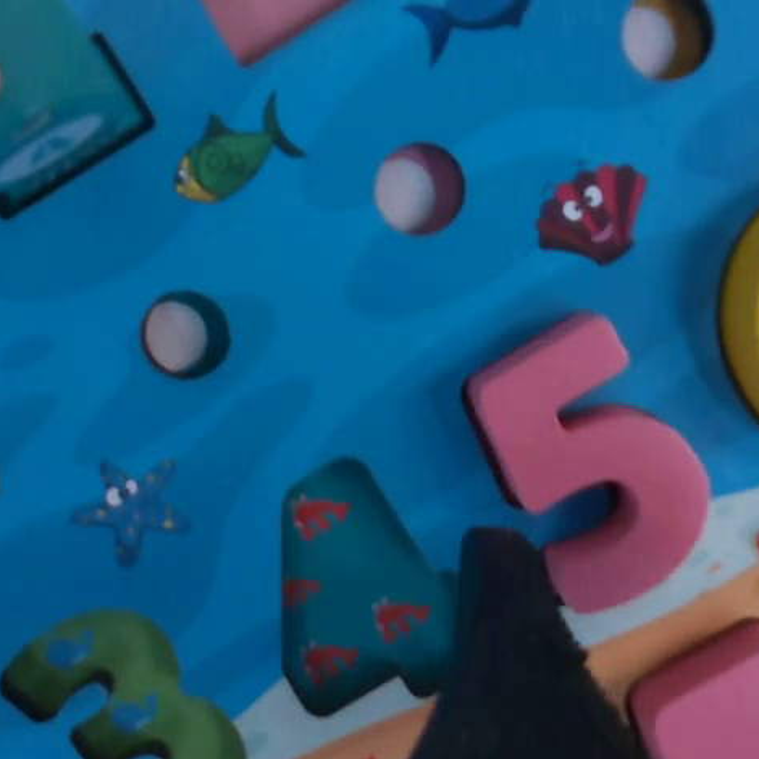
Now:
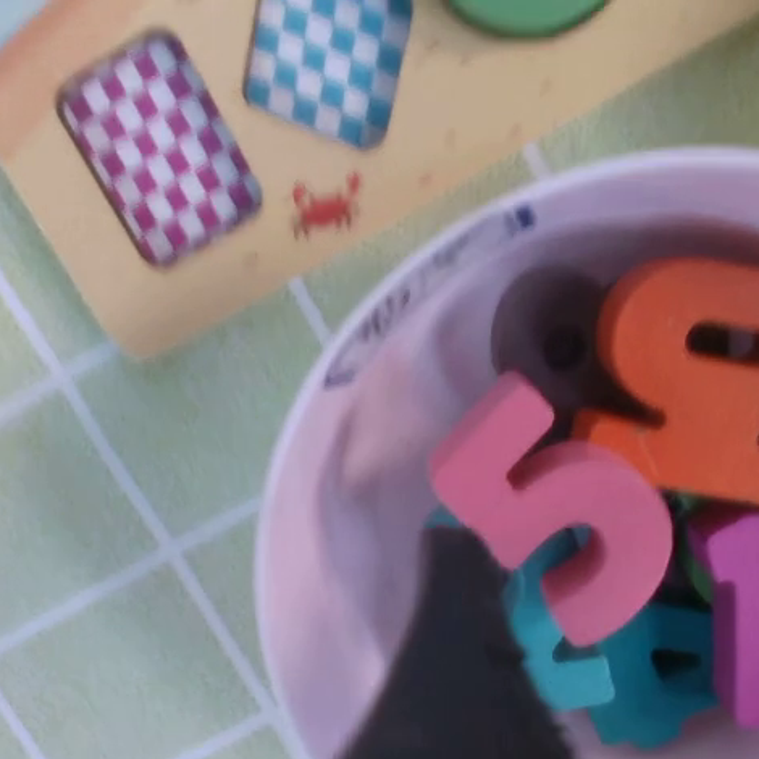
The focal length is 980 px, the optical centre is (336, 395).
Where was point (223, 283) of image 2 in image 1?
out of view
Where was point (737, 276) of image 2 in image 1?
out of view
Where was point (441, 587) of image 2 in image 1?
on the gripper
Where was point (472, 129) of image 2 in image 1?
out of view
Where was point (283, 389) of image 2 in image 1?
out of view
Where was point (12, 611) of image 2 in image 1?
out of view
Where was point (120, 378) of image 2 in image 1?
out of view
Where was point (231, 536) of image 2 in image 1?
out of view
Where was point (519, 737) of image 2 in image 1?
on the gripper
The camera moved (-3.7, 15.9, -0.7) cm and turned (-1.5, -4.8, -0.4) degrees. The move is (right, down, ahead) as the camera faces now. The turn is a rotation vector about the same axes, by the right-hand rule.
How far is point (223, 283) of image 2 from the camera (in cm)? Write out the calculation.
Same point in image 1: out of view, so can't triangulate
Depth ~ 18.7 cm
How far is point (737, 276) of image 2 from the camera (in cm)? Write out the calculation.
Same point in image 1: out of view, so can't triangulate
Depth ~ 15.3 cm
